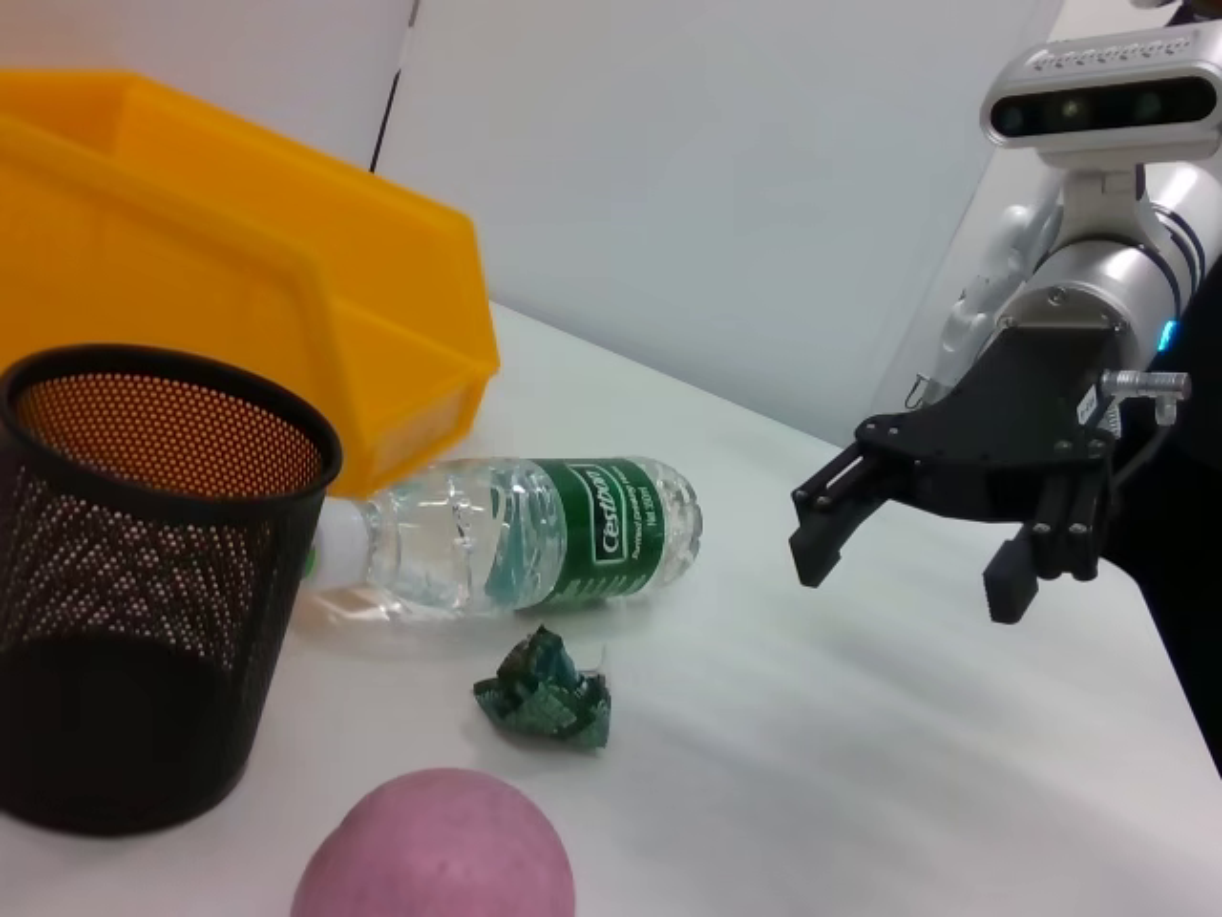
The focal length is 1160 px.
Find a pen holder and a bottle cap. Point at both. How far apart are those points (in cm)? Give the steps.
Pen holder: at (159, 434), depth ≈ 33.9 cm
Bottle cap: at (337, 564), depth ≈ 39.4 cm
Gap in the image plane ≈ 5.8 cm
Depth gap = 39.4 − 33.9 = 5.5 cm
Straight-line distance = √(gap in the image plane² + depth gap²) = √(5.8² + 5.5²) = 8.0 cm
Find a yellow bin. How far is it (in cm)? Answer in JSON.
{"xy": [167, 224], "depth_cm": 41.6}
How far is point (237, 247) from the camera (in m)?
0.411
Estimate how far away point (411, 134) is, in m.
0.840
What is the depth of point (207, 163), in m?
0.551
